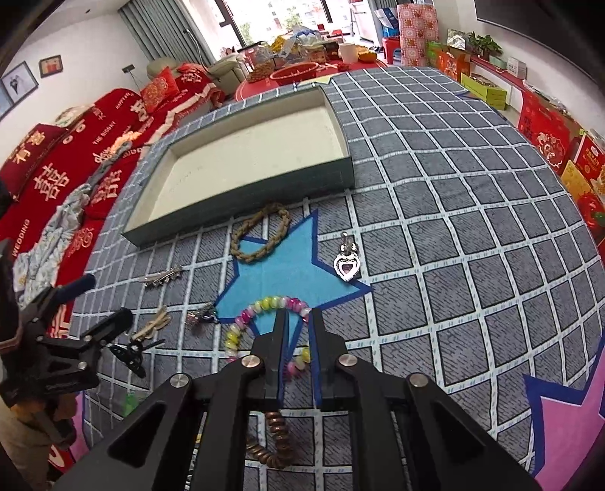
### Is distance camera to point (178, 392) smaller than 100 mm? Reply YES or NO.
YES

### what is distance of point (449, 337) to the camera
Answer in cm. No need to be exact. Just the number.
12

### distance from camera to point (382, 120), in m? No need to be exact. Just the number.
0.25

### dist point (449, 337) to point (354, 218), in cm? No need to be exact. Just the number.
12

